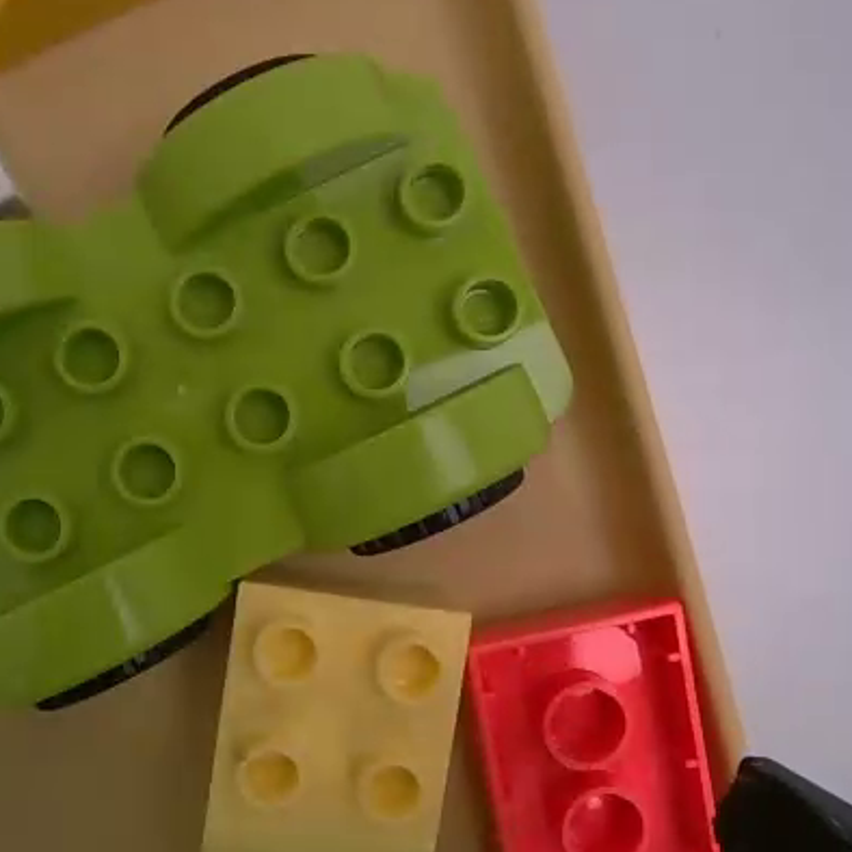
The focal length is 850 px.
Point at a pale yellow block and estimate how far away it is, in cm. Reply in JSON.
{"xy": [336, 738], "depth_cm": 11.4}
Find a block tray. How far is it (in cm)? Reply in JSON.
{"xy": [68, 822], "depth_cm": 13.4}
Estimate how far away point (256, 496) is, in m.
0.111
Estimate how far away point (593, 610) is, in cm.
12.7
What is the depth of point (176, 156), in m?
0.102
